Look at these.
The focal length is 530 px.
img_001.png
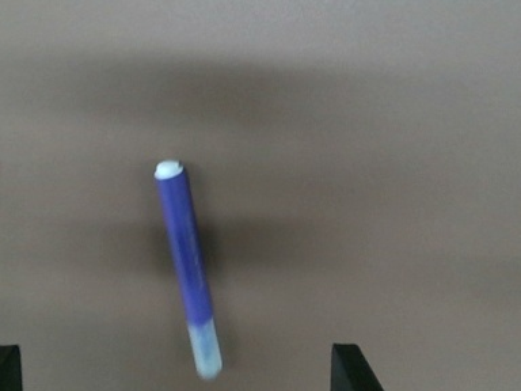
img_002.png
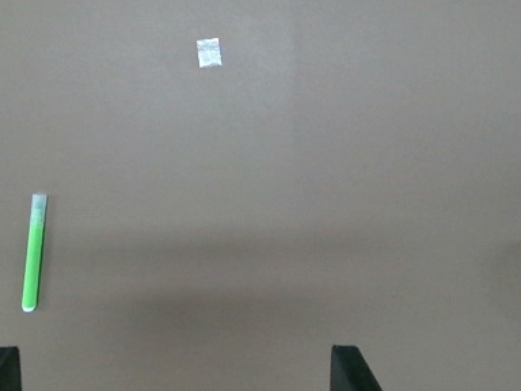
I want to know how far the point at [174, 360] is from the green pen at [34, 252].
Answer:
0.199 metres
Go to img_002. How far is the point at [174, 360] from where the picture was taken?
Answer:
0.600 metres
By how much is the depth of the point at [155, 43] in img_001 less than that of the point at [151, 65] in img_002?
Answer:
0.299 metres
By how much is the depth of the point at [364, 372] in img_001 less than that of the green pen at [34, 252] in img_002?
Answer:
0.430 metres
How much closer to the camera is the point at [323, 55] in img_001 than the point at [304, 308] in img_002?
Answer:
0.340 metres
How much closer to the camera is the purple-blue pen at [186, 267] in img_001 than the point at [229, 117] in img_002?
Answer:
0.279 metres
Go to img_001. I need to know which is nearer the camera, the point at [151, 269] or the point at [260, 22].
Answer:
the point at [260, 22]
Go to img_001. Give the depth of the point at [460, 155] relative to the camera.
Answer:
0.283 metres
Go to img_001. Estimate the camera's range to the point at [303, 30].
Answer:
0.259 metres
